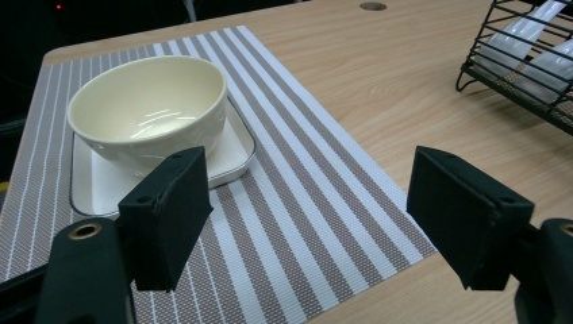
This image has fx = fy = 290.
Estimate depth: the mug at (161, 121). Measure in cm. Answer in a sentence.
I can't find the mug in this picture.
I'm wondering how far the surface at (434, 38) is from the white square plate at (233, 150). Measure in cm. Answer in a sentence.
It's about 36.5cm.
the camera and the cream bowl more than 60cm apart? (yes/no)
no
